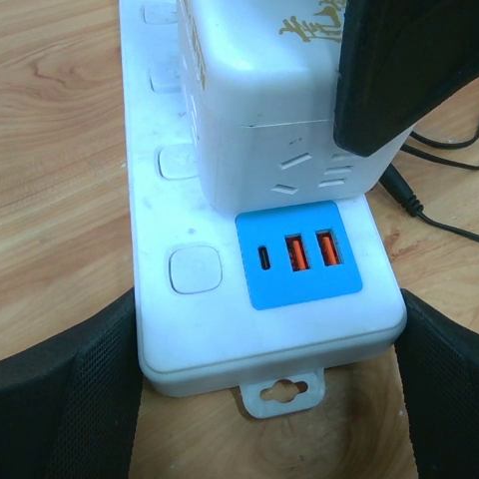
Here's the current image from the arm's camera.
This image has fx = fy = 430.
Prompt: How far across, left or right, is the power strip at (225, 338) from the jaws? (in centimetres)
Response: Left: 1.4 centimetres.

